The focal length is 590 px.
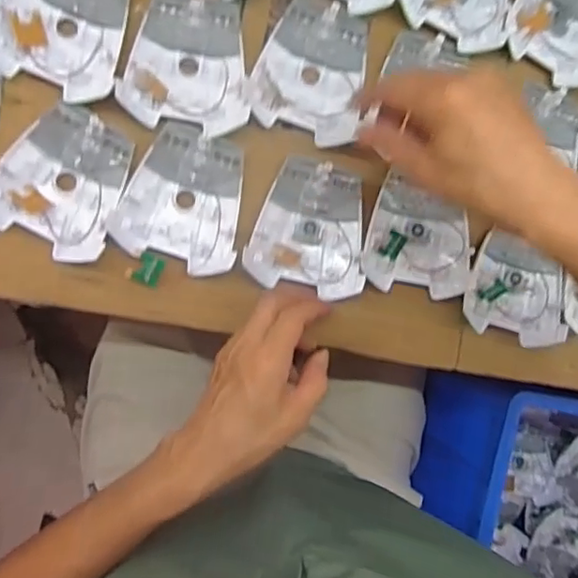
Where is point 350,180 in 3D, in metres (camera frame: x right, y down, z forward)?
(0.052, -0.092, 0.505)

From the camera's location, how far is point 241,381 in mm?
408

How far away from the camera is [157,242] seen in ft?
1.576

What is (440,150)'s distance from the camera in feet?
1.173

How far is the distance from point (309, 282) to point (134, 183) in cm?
16.4

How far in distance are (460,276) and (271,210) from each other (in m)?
0.173

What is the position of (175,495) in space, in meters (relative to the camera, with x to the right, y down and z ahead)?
(-0.077, 0.142, 0.404)

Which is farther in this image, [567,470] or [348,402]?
[567,470]

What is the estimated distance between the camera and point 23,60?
0.450 metres

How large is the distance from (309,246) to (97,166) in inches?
7.30

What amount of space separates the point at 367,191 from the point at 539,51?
0.671 ft

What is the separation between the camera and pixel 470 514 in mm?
640

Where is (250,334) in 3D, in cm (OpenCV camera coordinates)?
(-2.9, 3.3, 43.4)

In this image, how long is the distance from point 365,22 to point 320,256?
20.2 cm

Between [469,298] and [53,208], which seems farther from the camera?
[469,298]

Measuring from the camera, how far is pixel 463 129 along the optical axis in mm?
345

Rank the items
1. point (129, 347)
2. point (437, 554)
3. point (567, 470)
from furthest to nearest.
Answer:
point (567, 470)
point (129, 347)
point (437, 554)

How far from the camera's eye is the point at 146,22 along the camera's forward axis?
478mm

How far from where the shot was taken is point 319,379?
17.27 inches

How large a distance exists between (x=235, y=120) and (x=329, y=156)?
8.3 cm

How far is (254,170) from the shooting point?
0.491m

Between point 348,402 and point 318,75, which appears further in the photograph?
point 348,402

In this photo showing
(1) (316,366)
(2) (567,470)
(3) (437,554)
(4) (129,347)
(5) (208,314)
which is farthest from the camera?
(2) (567,470)
